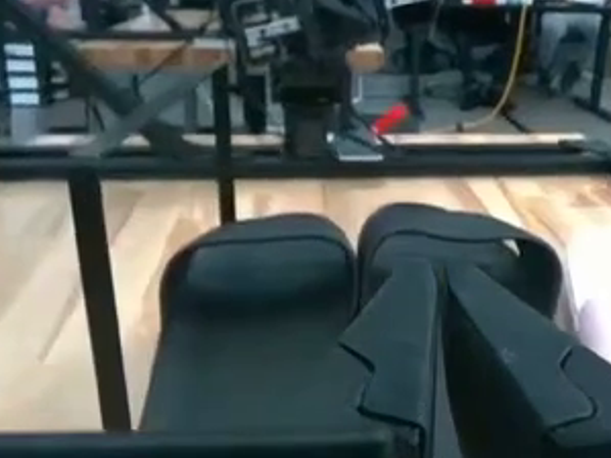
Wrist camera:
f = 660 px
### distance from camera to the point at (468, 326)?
Roughly 8.2 cm from the viewpoint.

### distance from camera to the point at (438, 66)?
Roughly 473.2 cm from the viewpoint.

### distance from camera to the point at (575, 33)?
Roughly 457.3 cm from the viewpoint.

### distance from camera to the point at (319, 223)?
Roughly 42.9 cm from the viewpoint.

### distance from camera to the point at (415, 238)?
Roughly 34.3 cm from the viewpoint.

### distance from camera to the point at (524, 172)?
Roughly 76.4 cm from the viewpoint.

